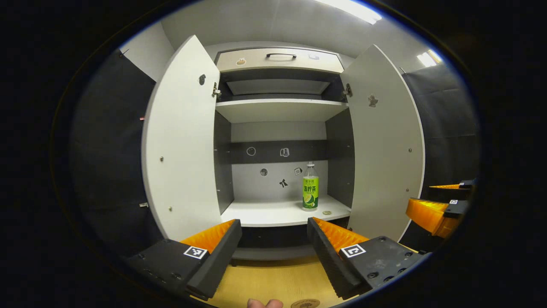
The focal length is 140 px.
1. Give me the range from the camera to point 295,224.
39.8 cm.
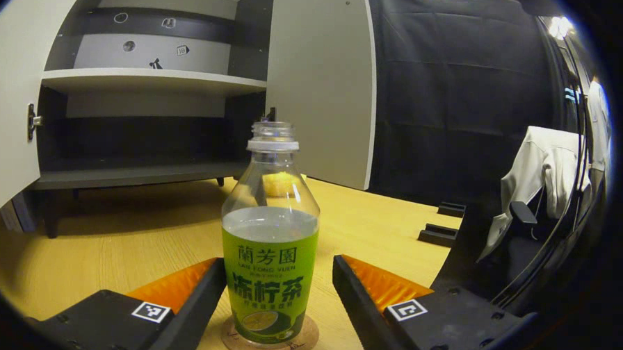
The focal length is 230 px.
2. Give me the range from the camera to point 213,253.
33.1 cm.
